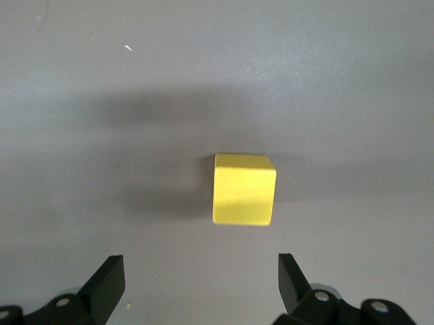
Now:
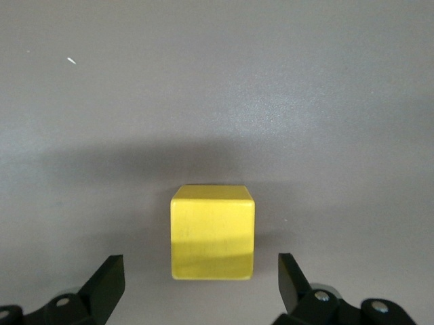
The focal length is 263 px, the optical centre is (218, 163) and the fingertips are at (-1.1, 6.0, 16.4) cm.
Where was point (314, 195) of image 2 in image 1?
[320, 165]
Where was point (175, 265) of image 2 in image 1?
[216, 214]
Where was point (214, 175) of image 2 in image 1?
[242, 144]
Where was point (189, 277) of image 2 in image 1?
[225, 221]
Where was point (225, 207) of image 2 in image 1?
[255, 174]
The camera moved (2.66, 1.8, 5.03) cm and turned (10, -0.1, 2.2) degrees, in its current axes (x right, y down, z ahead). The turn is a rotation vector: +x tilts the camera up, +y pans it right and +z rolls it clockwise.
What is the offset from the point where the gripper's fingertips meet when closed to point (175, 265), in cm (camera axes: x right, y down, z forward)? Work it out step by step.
Match in image 1: (216, 214)
Lens distortion: small
With the camera's turn undone = (216, 214) rotated by (-10, 0.1, -2.2) degrees = (219, 264)
Parallax in x = 219 - 175 = 44 px
Pixels from centre = 219 - 218 = 1 px
Depth = (focal length * move right - pixels from centre * move ahead) / parallax = (263 * 2.66 - 1 * 5.03) / 44 = (699.58 - 5.03) / 44 = 694.55 / 44 = 15.8 cm
Right of the camera = (x - centre x) * depth / focal length = (175 - 218) * 15.8 / 263 = -2.6 cm
Down from the camera = (y - centre y) * depth / focal length = (265 - 163) * 15.8 / 263 = 6.1 cm
From the fingertips = (right, down, depth) - fingertips = (-2.6, 6.1, 15.8) - (-1.1, 6.0, 16.4) = (-1.5, 0.1, -0.6) cm
Between the fingers? yes
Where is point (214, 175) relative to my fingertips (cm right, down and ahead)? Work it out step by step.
Match in image 1: (242, 144)
Lens distortion: small
With the camera's turn undone = (242, 144) rotated by (-10, 0.1, -2.2) degrees = (243, 189)
Parallax in x = 243 - 214 = 29 px
Pixels from centre = 243 - 218 = 25 px
Depth = (focal length * move right - pixels from centre * move ahead) / parallax = (263 * 2.66 - 25 * 5.03) / 29 = (699.58 - 125.75) / 29 = 573.83 / 29 = 19.8 cm
Right of the camera = (x - centre x) * depth / focal length = (214 - 218) * 19.8 / 263 = -0.3 cm
Down from the camera = (y - centre y) * depth / focal length = (175 - 163) * 19.8 / 263 = 0.9 cm
From the fingertips = (right, down, depth) - fingertips = (-0.3, 0.9, 19.8) - (-1.1, 6.0, 16.4) = (0.8, -5.1, 3.4) cm
Between the fingers? no
